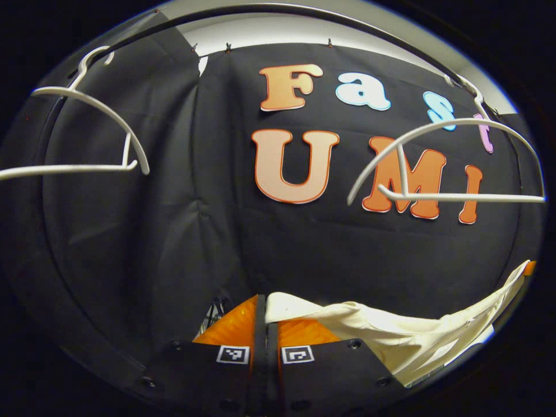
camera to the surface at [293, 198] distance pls The camera is 69.4 centimeters from the surface at [293, 198].
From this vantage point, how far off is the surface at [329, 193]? The surface at [329, 193] sits about 66.5 centimeters away.
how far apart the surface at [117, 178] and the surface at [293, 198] Straight line: 60.6 centimeters.
